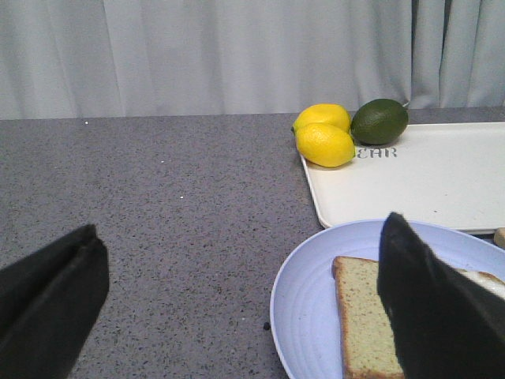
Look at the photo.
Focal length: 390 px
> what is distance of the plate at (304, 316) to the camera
around 12.1 inches
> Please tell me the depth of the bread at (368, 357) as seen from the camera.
around 10.1 inches
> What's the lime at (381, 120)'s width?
around 3.0 inches
